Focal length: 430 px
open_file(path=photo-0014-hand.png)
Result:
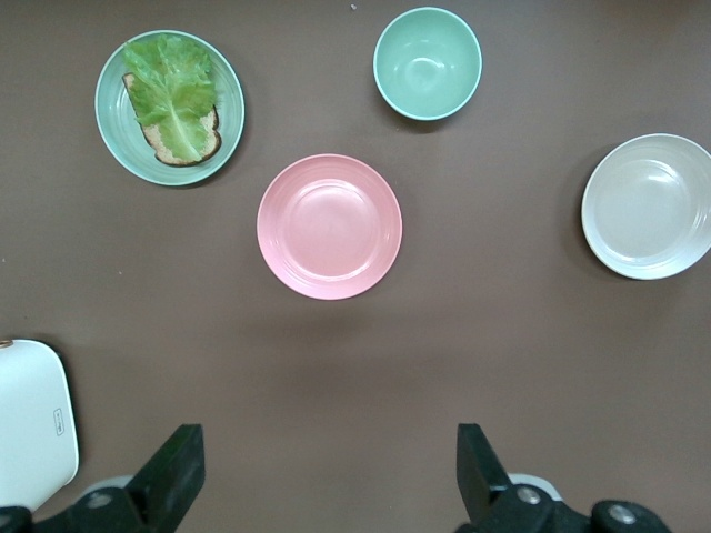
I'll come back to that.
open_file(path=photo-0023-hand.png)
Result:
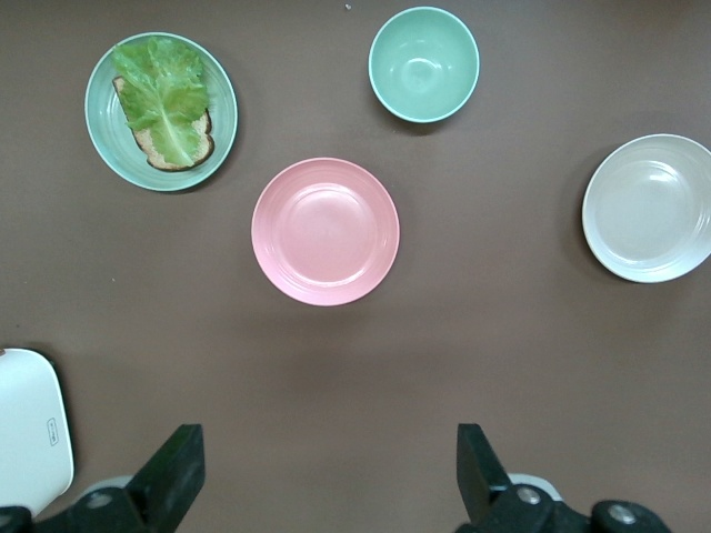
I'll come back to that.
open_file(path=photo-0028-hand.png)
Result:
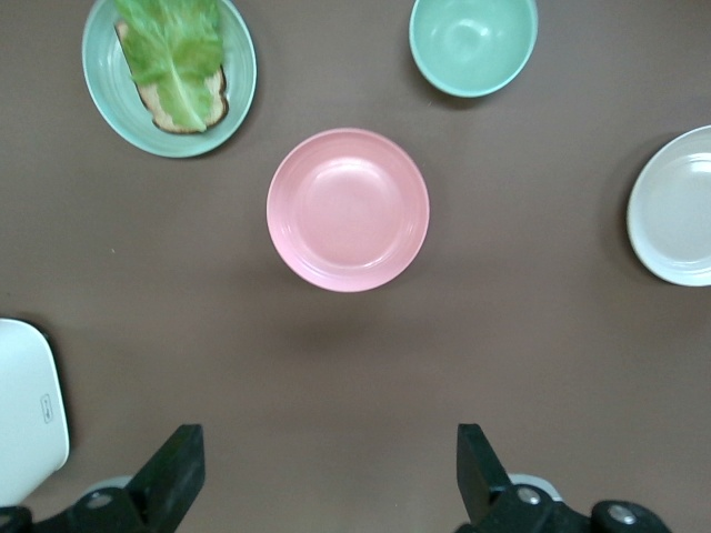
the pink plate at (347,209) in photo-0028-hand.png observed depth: 54.6 cm
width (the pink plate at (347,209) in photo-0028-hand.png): 19.9 cm
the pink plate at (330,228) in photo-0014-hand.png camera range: 60.8 cm
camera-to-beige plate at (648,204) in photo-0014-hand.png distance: 59.3 cm
